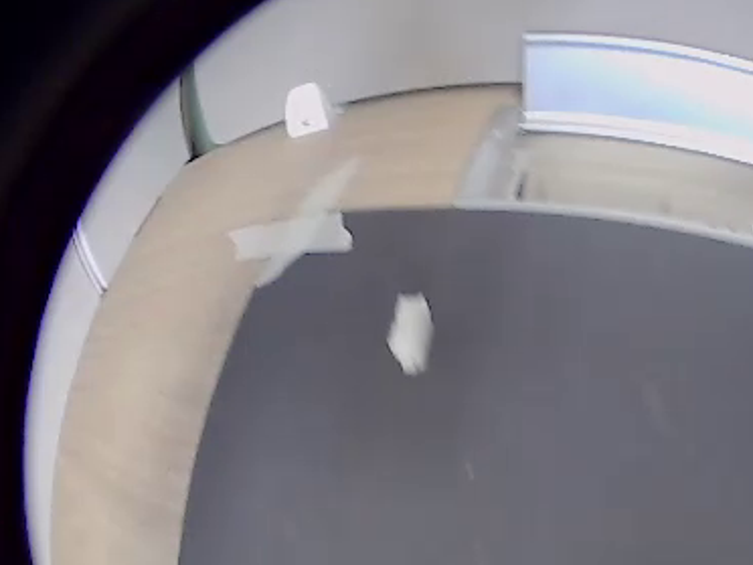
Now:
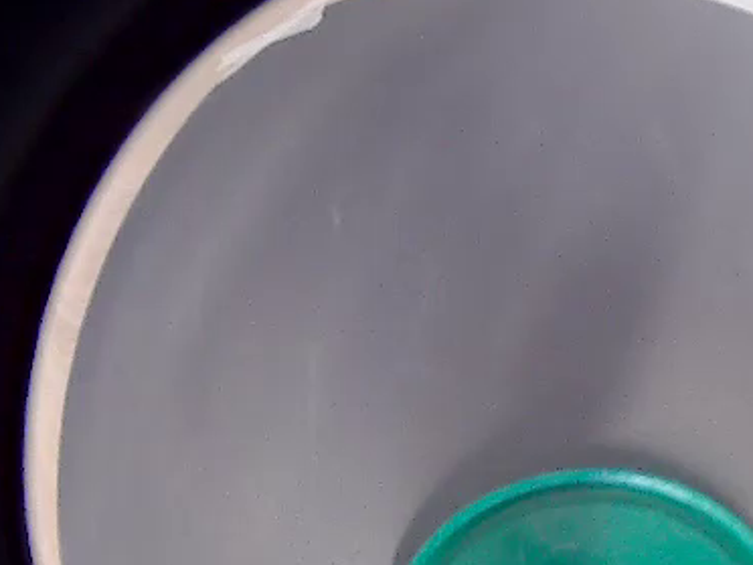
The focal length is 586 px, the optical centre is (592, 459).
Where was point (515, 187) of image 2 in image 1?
[575, 456]
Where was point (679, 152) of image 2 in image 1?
[660, 415]
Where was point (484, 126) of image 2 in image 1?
[545, 411]
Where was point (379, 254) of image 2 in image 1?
[506, 504]
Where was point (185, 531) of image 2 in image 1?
out of view
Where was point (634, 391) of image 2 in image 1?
[660, 561]
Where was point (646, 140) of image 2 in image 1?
[641, 410]
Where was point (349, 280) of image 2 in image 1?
[491, 521]
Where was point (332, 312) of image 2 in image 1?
[487, 540]
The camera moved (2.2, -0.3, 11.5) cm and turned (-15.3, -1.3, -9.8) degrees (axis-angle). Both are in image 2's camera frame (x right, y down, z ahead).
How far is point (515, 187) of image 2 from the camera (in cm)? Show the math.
Same point in image 1: (575, 456)
Lens distortion: too large to triangulate
Depth ~ 11.6 cm
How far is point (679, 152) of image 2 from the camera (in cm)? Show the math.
Same point in image 1: (660, 415)
Lens distortion: too large to triangulate
Depth ~ 11.8 cm
